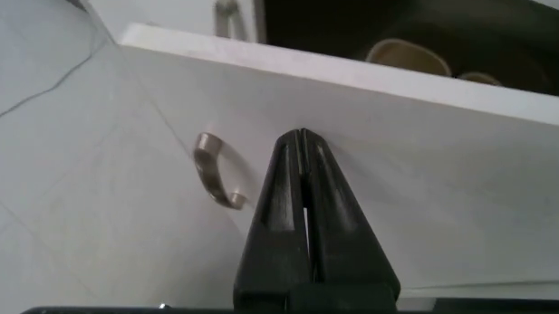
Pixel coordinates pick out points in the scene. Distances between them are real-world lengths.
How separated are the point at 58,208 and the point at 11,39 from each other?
86.1 centimetres

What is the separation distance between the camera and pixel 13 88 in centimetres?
115.1

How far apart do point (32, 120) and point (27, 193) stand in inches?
11.43

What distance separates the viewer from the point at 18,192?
3.175ft

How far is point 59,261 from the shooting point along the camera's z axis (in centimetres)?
88.2

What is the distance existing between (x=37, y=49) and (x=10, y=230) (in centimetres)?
76.4

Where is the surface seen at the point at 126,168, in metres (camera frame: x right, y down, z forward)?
(-0.503, 0.038, 0.966)

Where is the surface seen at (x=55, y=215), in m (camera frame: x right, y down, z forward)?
(-0.713, 0.187, 0.934)

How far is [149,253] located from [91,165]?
1.233 feet

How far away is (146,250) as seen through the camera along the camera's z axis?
86.6 cm

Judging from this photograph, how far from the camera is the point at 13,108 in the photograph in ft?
3.637

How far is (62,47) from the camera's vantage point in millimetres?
1211

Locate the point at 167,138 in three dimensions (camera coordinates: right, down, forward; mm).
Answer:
(-384, -63, 1004)

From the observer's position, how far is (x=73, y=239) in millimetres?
901

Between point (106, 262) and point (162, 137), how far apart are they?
1.381ft

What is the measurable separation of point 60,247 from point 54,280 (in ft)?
0.303

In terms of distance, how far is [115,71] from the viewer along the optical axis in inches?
44.46

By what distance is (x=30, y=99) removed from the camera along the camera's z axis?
112.3 cm
